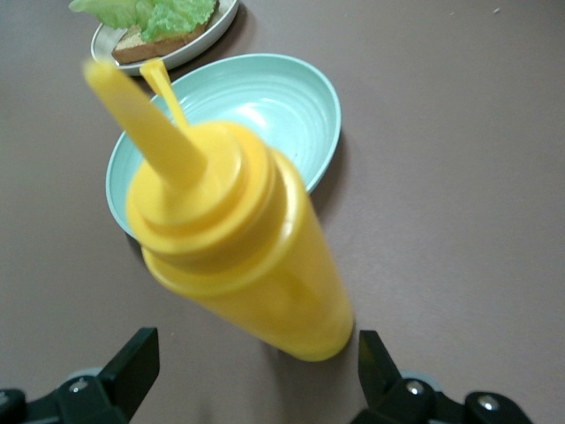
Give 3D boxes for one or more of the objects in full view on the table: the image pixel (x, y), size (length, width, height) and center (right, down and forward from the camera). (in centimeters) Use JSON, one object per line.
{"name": "yellow squeeze bottle", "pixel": [218, 215], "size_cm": [4.2, 3.3, 17.9], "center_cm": [-0.1, 2.7, 12.7]}

